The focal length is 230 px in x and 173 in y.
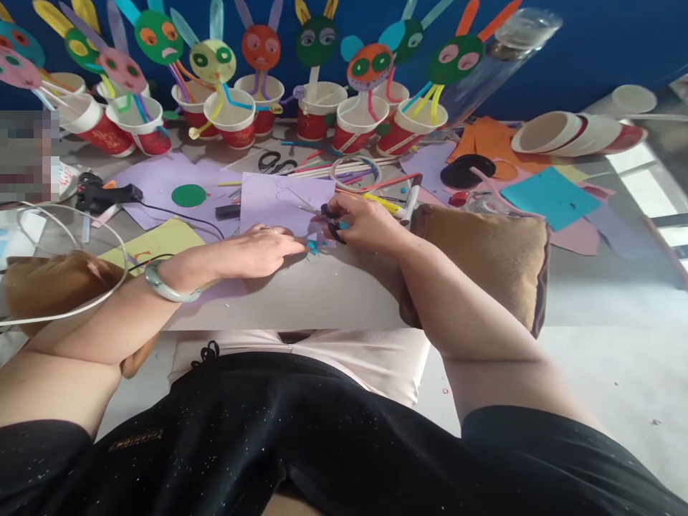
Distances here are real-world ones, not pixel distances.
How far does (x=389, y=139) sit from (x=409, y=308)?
364 mm

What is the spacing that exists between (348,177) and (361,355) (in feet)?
1.43

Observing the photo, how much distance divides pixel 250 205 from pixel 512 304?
0.39 m

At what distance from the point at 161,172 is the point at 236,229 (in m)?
0.19

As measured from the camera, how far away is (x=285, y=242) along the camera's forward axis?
0.831 ft

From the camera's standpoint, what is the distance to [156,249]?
26.5 centimetres

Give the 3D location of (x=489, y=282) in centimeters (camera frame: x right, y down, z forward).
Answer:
(17.3, 4.2, 37.2)

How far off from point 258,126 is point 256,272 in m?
0.34

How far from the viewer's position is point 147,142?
0.880 ft

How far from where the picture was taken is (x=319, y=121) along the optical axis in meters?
0.36

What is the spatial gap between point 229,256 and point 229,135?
289 millimetres

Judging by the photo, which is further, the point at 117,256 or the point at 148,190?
the point at 148,190

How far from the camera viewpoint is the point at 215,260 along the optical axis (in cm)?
19.3

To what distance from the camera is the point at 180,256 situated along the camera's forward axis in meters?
0.19

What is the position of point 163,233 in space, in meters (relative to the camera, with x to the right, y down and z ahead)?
(-0.256, -0.049, 0.269)

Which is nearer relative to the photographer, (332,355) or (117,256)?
(117,256)

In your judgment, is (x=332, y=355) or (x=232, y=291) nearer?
(x=232, y=291)

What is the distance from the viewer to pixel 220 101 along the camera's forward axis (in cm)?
27.8

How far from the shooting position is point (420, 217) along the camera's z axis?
1.334 feet

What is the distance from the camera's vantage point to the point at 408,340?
0.54 m

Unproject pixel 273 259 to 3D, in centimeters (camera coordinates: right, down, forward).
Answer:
(-7.5, 0.2, 23.6)
